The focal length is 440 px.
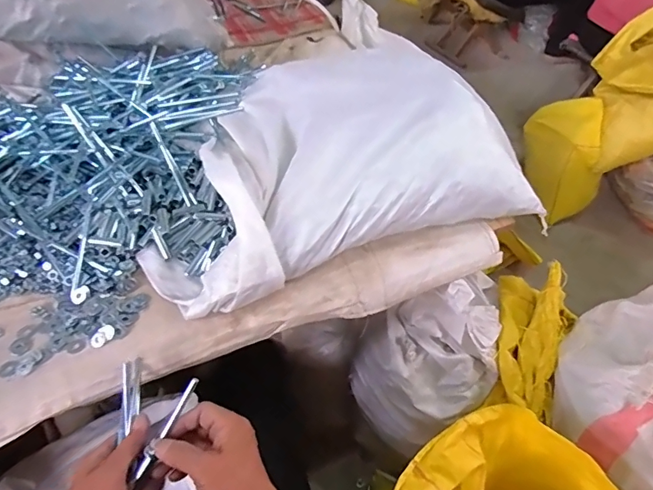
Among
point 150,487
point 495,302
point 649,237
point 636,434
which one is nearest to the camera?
point 150,487

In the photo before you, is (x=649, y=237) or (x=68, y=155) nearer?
(x=68, y=155)

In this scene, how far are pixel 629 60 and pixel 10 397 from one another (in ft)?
4.763

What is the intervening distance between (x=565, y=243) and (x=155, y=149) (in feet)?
4.401

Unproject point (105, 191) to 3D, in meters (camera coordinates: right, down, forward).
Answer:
(-0.299, -0.074, 0.642)

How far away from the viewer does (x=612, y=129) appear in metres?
1.225

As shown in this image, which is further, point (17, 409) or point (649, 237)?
point (649, 237)

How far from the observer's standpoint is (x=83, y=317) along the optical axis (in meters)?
0.577

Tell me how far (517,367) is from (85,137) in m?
0.744

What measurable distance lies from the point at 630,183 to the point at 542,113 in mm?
358

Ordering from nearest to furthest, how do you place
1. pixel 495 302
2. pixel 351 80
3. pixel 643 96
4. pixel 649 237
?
1. pixel 351 80
2. pixel 495 302
3. pixel 643 96
4. pixel 649 237

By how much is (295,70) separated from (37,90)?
39.5 centimetres

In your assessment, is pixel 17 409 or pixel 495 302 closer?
pixel 17 409

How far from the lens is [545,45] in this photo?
2067mm

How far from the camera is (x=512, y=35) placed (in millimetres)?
2124

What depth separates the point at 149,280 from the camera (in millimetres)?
630

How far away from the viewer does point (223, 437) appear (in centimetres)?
43.6

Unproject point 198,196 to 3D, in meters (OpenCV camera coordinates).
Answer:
(-0.188, -0.073, 0.685)

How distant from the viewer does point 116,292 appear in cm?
60.3

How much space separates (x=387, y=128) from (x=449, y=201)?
143 millimetres

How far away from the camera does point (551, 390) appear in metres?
0.704

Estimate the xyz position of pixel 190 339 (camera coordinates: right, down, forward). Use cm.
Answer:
(-16.2, 11.4, 56.1)

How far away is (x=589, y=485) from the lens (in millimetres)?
555
